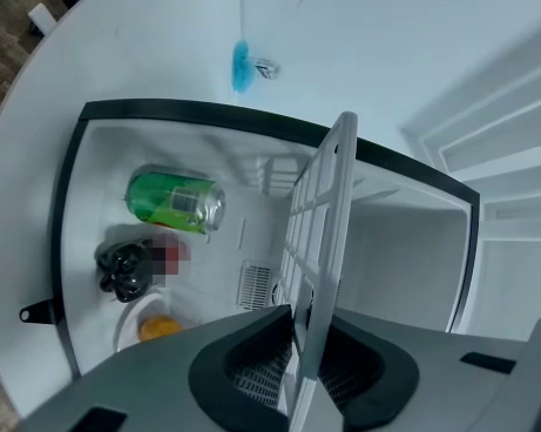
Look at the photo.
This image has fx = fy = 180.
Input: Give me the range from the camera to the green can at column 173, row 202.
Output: approximately 7.5 in
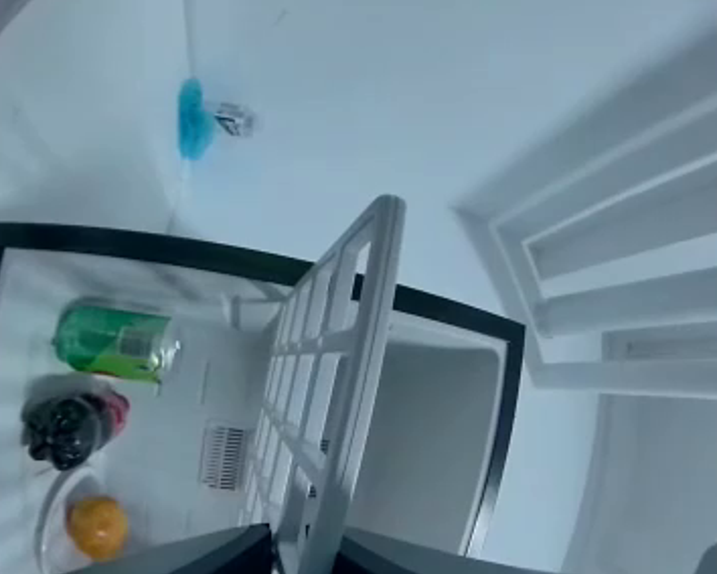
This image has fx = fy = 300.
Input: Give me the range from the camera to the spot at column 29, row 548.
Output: approximately 4.0 in
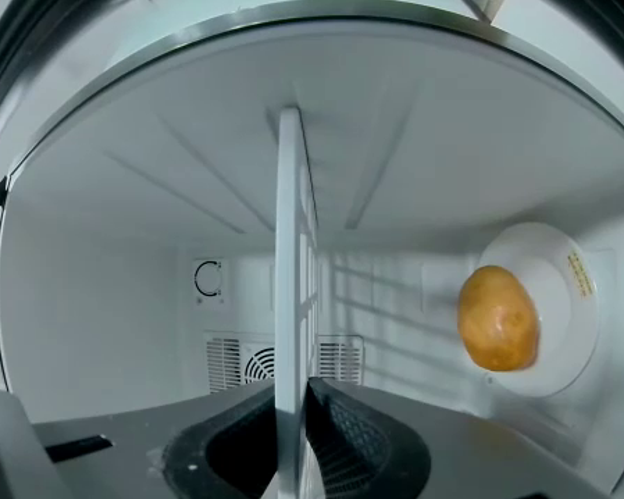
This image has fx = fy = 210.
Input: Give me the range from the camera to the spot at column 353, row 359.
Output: approximately 8.6 in
